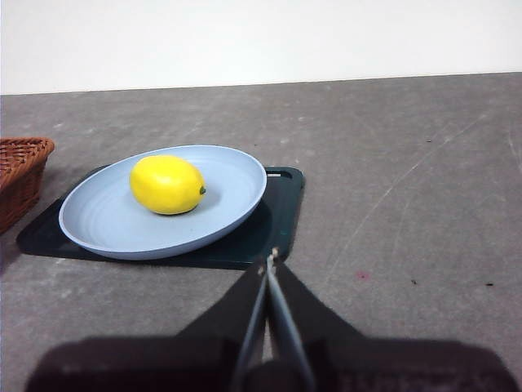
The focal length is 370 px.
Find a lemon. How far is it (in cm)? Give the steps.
Location: (167, 184)
Opposite edges: (130, 184), (204, 184)
Apparent span = 204 - 130 = 74 px
Actual span ≈ 7.1 cm
Distance = focal length × actual span / apparent span = 370 × 7.1 / 74 = 35.5 cm
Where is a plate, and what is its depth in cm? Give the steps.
Location: (102, 218)
Opposite edges: (61, 228), (266, 177)
Apparent span = √((266 - 61)² + (228 - 177)²) = 211 px
Actual span ≈ 19.0 cm
Distance = focal length × actual span / apparent span = 370 × 19.0 / 211 = 33.3 cm
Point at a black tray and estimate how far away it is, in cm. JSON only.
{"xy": [269, 228], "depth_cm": 34.2}
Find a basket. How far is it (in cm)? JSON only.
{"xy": [24, 188], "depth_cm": 39.0}
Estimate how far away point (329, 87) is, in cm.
70.1
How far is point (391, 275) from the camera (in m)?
0.288
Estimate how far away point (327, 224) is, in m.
0.348
